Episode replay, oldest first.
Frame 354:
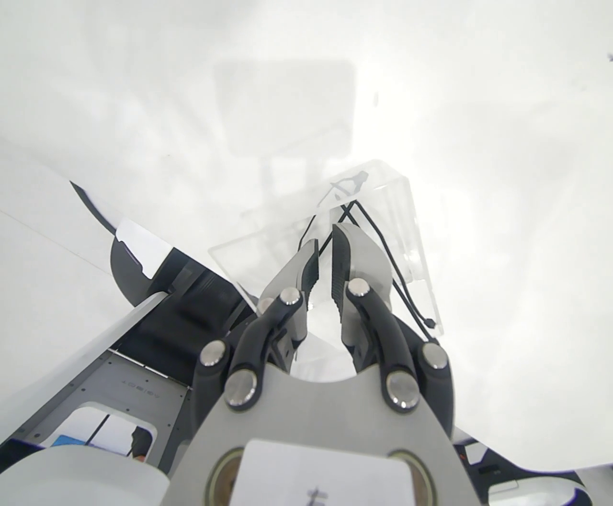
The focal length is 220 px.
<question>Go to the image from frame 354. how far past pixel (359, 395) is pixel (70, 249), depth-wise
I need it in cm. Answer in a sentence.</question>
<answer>Measured from the camera, pixel (70, 249) sits behind pixel (359, 395) by 92.6 centimeters.</answer>
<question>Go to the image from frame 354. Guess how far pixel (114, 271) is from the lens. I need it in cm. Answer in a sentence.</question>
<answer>The z-distance from the camera to pixel (114, 271) is 59.5 centimeters.</answer>
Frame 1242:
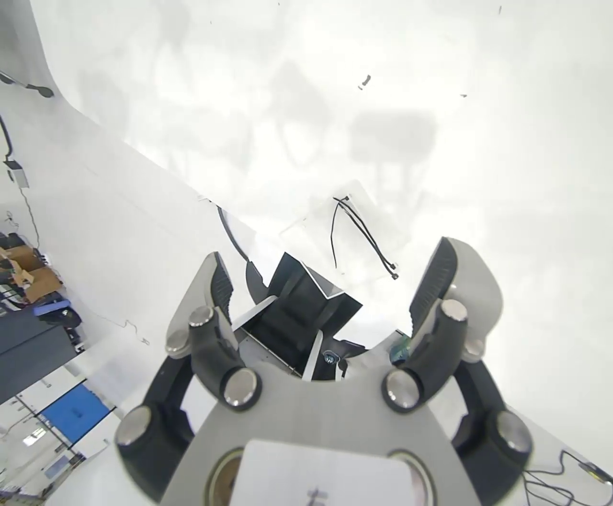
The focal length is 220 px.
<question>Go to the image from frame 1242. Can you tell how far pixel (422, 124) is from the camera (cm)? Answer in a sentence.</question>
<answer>Pixel (422, 124) lies at roughly 17.6 centimeters from the camera.</answer>
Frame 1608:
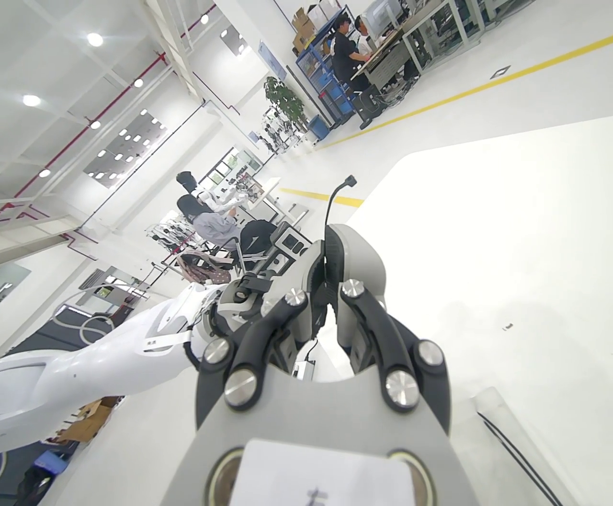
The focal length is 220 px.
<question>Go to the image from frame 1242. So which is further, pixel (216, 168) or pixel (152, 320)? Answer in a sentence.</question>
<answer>Of pixel (216, 168) and pixel (152, 320), the camera is farther from pixel (152, 320).</answer>
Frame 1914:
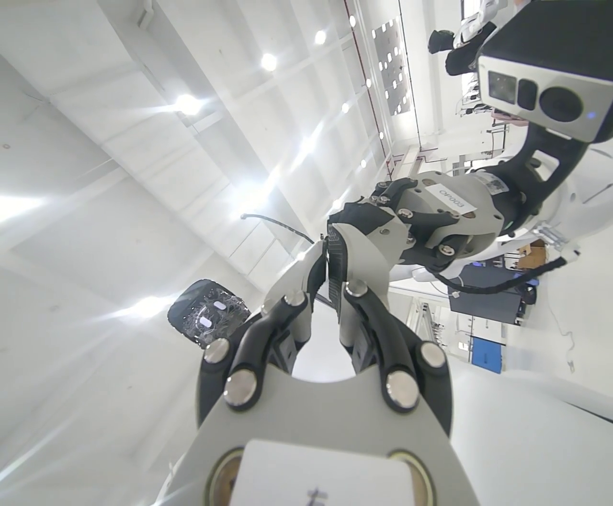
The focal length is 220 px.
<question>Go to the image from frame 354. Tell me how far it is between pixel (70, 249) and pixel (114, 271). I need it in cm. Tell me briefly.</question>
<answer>Straight-line distance, pixel (70, 249) to pixel (114, 271): 70.3 centimeters.</answer>
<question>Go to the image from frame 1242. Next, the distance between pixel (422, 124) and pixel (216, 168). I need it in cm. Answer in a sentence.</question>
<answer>The actual distance between pixel (422, 124) and pixel (216, 168) is close to 24.6 centimeters.</answer>
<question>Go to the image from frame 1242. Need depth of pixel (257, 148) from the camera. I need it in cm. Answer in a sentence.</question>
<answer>Pixel (257, 148) lies at roughly 24.5 centimeters from the camera.</answer>
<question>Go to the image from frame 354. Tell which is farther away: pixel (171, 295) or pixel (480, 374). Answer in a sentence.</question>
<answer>Given pixel (171, 295) and pixel (480, 374), the farther one from the lens is pixel (171, 295).</answer>
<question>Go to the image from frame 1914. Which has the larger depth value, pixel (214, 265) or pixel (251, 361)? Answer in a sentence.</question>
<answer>Between pixel (214, 265) and pixel (251, 361), the one lying at greater depth is pixel (214, 265).</answer>
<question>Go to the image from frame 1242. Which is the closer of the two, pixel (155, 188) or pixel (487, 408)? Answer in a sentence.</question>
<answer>Between pixel (155, 188) and pixel (487, 408), the lens is nearest to pixel (487, 408).</answer>
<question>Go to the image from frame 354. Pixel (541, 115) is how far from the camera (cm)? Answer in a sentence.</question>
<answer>The estimated depth of pixel (541, 115) from the camera is 10.3 centimeters.</answer>
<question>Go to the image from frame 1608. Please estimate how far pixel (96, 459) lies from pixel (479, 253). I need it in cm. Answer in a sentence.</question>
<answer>The direct distance between pixel (96, 459) and pixel (479, 253) works out to 435.3 centimeters.</answer>
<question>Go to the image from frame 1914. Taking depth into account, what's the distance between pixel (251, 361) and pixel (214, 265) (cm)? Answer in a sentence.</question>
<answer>distance from pixel (251, 361) to pixel (214, 265) is roughly 544.0 centimeters</answer>
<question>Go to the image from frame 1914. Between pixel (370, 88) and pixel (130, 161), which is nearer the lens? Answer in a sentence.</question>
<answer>Measured from the camera, the closer of pixel (130, 161) and pixel (370, 88) is pixel (130, 161).</answer>
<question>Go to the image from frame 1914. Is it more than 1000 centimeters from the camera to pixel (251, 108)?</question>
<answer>no</answer>
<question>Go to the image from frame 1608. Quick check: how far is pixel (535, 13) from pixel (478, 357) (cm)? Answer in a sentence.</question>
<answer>A straight line from pixel (535, 13) to pixel (478, 357) would be 368.4 centimeters long.</answer>
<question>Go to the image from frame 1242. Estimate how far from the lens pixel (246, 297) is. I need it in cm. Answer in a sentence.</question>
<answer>Relative to the camera, pixel (246, 297) sits at a depth of 147.7 centimeters.</answer>
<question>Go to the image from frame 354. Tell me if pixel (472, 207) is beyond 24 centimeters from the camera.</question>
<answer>no</answer>
